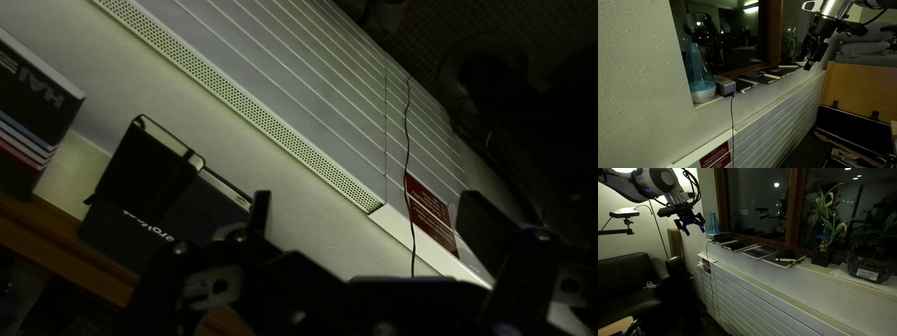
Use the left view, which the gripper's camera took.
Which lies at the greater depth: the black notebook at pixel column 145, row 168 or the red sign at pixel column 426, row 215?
The red sign.
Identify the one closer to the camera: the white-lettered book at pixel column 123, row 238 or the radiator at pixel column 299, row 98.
The white-lettered book.
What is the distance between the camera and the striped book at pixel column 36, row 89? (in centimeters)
30 centimeters.
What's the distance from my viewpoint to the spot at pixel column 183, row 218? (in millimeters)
355 millimeters.
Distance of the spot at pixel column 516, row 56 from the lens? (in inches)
46 inches.
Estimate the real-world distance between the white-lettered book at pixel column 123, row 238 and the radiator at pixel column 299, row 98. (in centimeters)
34 centimeters.
